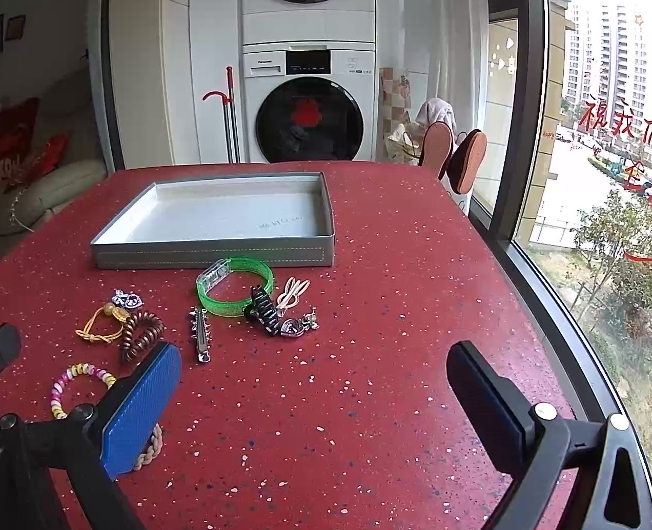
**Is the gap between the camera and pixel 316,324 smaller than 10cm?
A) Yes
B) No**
B)

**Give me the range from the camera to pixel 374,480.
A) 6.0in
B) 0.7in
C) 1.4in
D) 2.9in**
A)

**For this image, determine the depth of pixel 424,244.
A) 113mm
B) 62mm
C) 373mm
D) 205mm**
C)

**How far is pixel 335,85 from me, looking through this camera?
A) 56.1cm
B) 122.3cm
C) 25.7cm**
B)

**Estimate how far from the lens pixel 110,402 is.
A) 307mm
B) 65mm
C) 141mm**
B)

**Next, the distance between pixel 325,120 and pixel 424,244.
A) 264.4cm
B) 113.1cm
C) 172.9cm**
B)

